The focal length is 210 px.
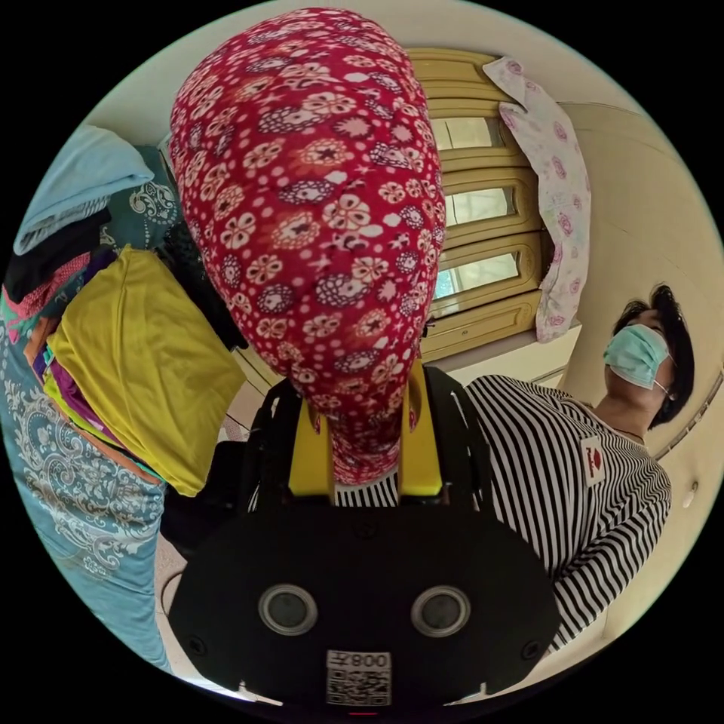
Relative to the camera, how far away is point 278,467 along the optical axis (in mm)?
69

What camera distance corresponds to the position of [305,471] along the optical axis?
0.226ft

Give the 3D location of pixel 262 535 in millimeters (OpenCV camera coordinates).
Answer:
(-28, 45, 43)

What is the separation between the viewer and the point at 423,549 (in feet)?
0.136

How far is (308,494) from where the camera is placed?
2.49 inches

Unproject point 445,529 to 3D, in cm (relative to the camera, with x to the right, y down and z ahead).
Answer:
(2.2, 4.3, 4.5)

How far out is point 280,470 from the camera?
6.8cm

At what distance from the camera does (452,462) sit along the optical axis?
7.0 cm

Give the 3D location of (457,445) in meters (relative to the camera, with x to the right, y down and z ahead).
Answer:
(0.036, 0.029, 0.075)

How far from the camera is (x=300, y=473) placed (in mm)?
68

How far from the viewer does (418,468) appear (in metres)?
0.069

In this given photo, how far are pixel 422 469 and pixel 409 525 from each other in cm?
2.4

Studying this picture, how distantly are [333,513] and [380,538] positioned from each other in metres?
0.015

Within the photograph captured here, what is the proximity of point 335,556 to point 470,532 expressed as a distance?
0.037 metres

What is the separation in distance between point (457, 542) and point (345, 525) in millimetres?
31

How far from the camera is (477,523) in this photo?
4.6cm
